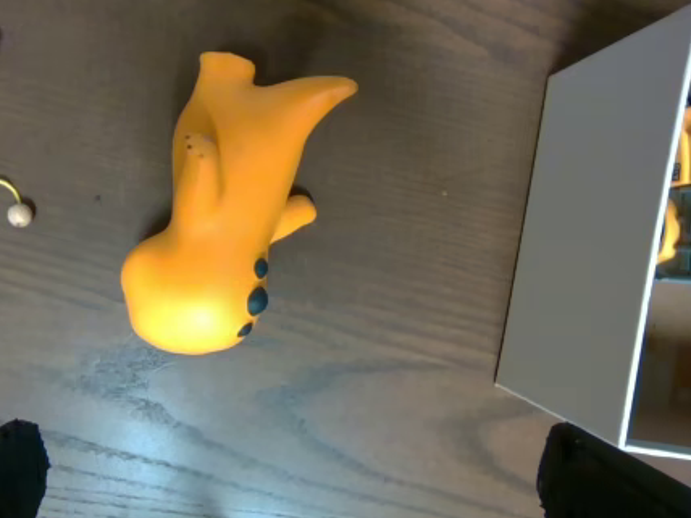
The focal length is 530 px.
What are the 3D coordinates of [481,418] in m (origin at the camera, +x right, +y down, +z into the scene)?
(0.081, 0.096, 0.325)

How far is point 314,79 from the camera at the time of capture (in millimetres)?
235

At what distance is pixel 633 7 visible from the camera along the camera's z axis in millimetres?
339

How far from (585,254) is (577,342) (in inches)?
1.64

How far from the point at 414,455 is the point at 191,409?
0.134 metres

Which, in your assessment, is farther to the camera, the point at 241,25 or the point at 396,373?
the point at 396,373

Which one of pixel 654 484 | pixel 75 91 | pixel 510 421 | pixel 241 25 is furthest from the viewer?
pixel 510 421

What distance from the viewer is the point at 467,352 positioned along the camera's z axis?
1.053 ft

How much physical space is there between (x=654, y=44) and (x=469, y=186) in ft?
0.361

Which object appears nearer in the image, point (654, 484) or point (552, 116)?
point (654, 484)

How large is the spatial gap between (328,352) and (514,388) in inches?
4.18

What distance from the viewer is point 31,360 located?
261 millimetres

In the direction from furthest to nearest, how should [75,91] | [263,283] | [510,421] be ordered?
[510,421] → [75,91] → [263,283]

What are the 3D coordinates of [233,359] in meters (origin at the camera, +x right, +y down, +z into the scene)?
(-0.063, 0.056, 0.288)

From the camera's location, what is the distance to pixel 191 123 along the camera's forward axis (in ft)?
0.733

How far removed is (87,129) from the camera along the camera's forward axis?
0.868 feet

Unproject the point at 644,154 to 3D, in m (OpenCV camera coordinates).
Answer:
(0.122, -0.043, 0.231)

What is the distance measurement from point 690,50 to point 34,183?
11.89 inches

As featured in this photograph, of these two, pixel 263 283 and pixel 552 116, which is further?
pixel 552 116

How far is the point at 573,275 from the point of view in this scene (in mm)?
265

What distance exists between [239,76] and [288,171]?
4.7cm

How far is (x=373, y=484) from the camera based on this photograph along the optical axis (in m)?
0.310

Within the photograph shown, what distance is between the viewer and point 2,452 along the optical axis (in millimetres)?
79
